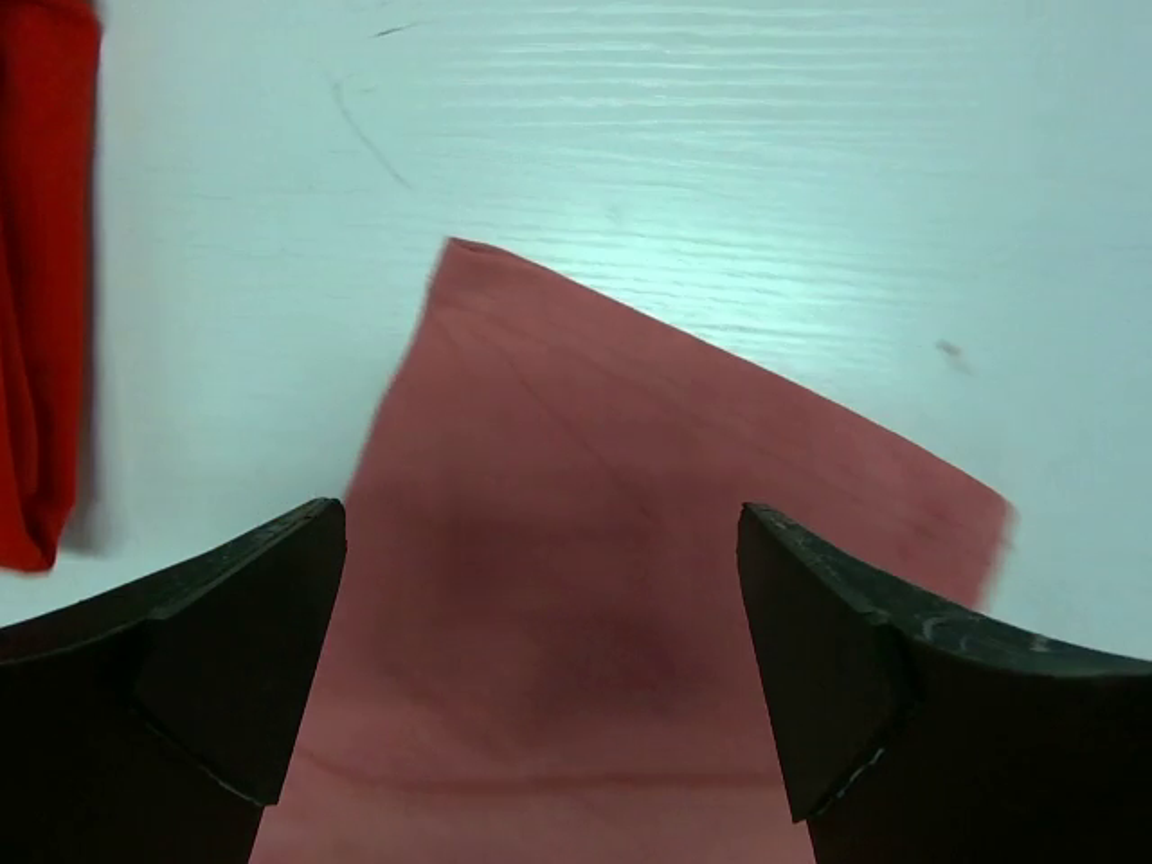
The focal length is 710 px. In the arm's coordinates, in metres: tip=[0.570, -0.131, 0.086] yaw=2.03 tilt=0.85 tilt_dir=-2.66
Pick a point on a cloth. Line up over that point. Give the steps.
Cloth: at (537, 692)
Spot straight below the gripper: (553, 483)
Error right in the image ≈ -0.006 m
Error up in the image ≈ -0.068 m
Image right, in the arm's axes = (cos(yaw), sin(yaw)) = (cos(2.03), sin(2.03)) = (-0.443, 0.896)
Image up, in the arm's axes = (-sin(yaw), cos(yaw)) = (-0.896, -0.443)
Move = error right · image right + error up · image up = -0.006 · (-0.443, 0.896) + (-0.068) · (-0.896, -0.443) = (0.064, 0.025) m
Goal = tip + move = (0.570, -0.131) + (0.064, 0.025) = (0.634, -0.106) m
Distance to move = √(0.064² + 0.025²) = 0.069 m
Lined up to begin with (within 0.02 m)? 0.069 ≥ 0.02, so no
